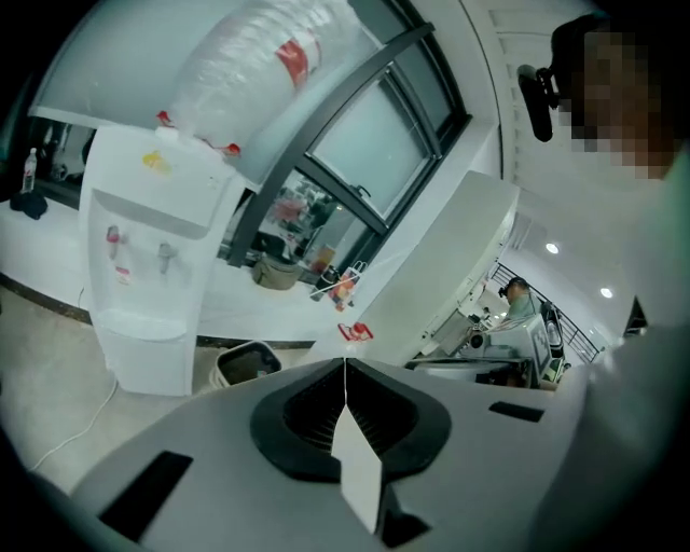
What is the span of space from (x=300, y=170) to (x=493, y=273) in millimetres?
1704

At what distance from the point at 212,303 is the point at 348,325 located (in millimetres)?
884

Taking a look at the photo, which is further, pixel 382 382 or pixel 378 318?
pixel 378 318

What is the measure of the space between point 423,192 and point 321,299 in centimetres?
115.0

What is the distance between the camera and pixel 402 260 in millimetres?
1129

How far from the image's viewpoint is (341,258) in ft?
4.88

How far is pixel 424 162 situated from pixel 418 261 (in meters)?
0.88

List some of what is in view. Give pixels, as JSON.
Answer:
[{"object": "big bottle", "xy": [260, 77]}, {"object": "white water dispenser", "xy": [152, 271]}]

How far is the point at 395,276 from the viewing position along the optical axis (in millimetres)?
1135

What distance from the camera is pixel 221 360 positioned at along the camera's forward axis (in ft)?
1.66

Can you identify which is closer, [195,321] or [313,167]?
[195,321]

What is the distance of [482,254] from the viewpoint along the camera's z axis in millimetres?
791

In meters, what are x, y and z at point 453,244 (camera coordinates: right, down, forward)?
(0.705, -0.210, 0.921)

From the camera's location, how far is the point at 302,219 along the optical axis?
3.678 ft

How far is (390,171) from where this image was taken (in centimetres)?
104.8

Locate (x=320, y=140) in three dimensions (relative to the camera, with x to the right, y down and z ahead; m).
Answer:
(-0.116, -0.683, 0.669)

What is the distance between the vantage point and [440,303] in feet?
2.95

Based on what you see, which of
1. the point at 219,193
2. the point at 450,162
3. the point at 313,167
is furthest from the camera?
the point at 450,162
